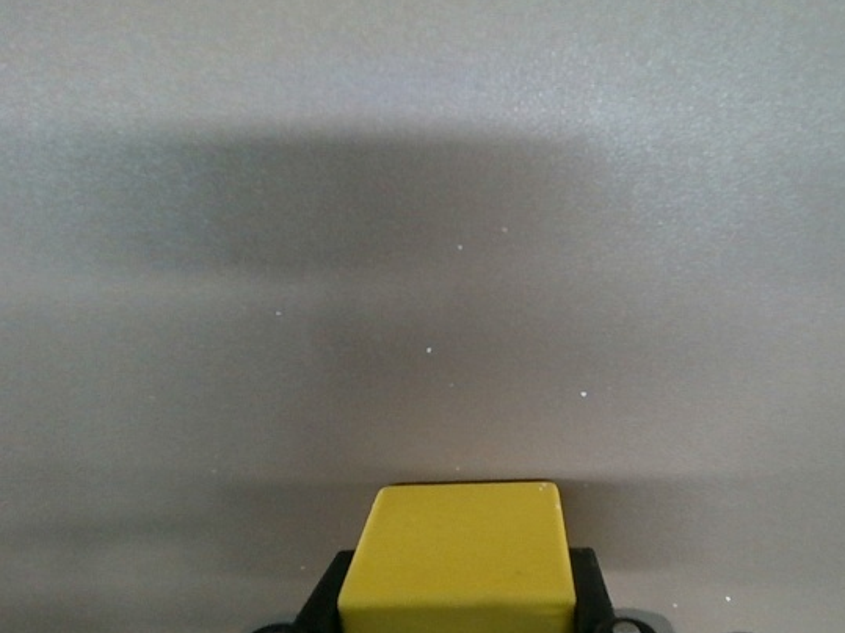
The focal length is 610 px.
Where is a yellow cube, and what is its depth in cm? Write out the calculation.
Location: (458, 583)
Opposite edges: (339, 607), (574, 607)
Span in the image = 574 − 339 = 235 px
Actual span ≈ 4.8 cm
Distance from the camera = focal length × actual span ÷ span in the image = 610 × 4.8 ÷ 235 = 12.5 cm
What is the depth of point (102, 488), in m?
0.169
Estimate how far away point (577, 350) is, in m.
0.158
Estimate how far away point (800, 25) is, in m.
0.136
